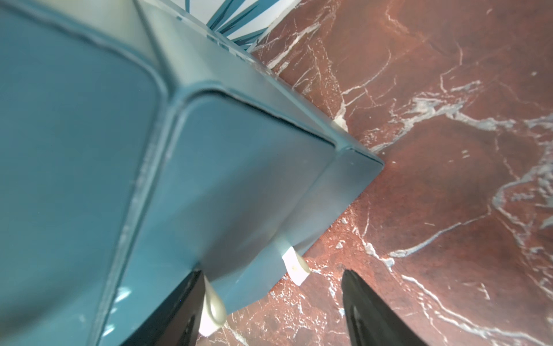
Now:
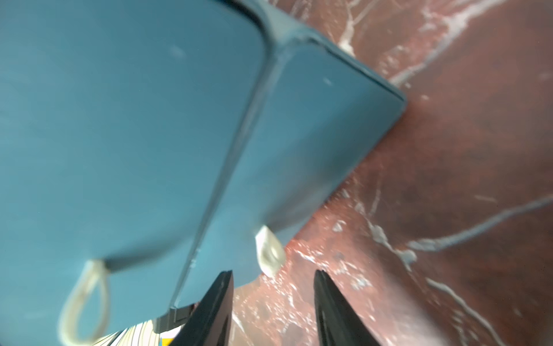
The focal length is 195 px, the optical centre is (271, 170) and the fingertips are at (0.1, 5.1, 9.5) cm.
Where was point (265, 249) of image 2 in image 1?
[294, 264]
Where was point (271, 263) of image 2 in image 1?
[299, 275]
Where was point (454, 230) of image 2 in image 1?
[415, 243]
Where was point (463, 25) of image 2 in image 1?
[411, 125]
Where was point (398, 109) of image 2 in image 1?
[380, 170]
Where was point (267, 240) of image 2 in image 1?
[295, 257]
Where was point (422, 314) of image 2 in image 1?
[400, 299]
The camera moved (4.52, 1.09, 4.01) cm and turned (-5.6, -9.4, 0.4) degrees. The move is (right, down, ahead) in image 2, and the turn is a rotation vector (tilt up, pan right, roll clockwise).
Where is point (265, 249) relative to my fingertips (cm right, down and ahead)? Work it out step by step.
Same point in image 1: (294, 264)
Lens distortion: small
Without the rotation = (294, 264) rotated by (5.6, 9.4, -0.4) degrees = (326, 244)
Parallax in x = 326 - 265 = 61 px
Pixels from centre = 326 - 271 = 55 px
Depth = (focal length × move right - pixels from centre × move ahead) / parallax = (195 × 4.52 - 55 × 4.01) / 61 = (881.4 - 220.55) / 61 = 660.85 / 61 = 10.8 cm
Right of the camera ≈ -0.3 cm
Down from the camera ≈ 4.1 cm
From the fingertips = (right, down, depth) - fingertips = (-0.3, 4.1, 10.8) - (0.1, 5.1, 9.5) = (-0.4, -1.0, 1.3) cm
Would closing now pinch that exact spot? no
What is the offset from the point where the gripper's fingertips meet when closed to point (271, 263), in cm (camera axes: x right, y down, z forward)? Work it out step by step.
Same point in image 1: (299, 275)
Lens distortion: small
Without the rotation = (299, 275) rotated by (5.6, 9.4, -0.4) degrees = (331, 255)
Parallax in x = 331 - 271 = 60 px
Pixels from centre = 331 - 271 = 60 px
Depth = (focal length × move right - pixels from centre × move ahead) / parallax = (195 × 4.52 - 60 × 4.01) / 60 = (881.4 - 240.6) / 60 = 640.8 / 60 = 10.7 cm
Right of the camera ≈ 0.0 cm
Down from the camera ≈ 4.8 cm
From the fingertips = (right, down, depth) - fingertips = (0.0, 4.8, 10.7) - (0.1, 5.1, 9.5) = (-0.1, -0.3, 1.2) cm
Would closing now pinch that exact spot? maybe
